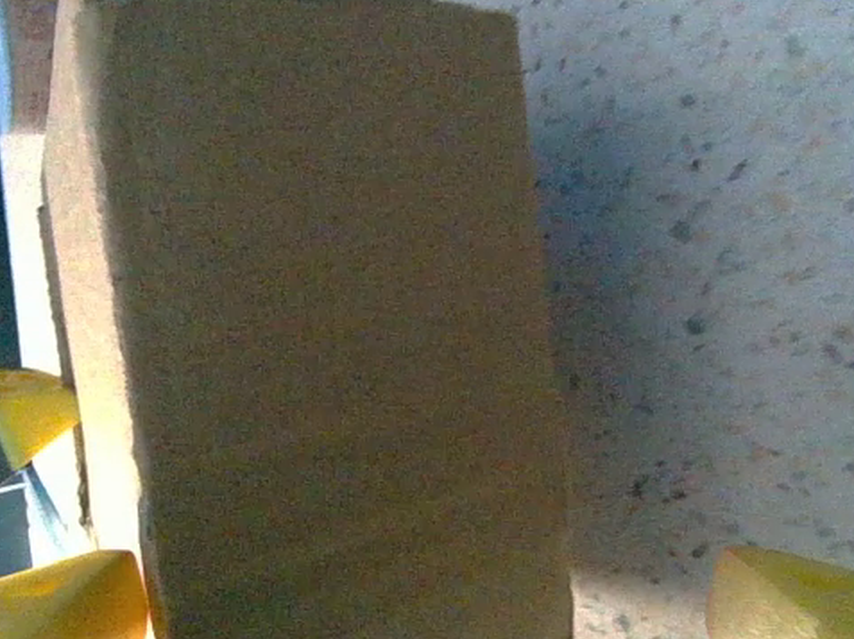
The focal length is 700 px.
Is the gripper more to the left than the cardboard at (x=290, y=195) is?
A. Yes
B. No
B.
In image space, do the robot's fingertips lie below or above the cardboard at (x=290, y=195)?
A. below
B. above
A.
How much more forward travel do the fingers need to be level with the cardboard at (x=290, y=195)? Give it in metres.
0.007 metres
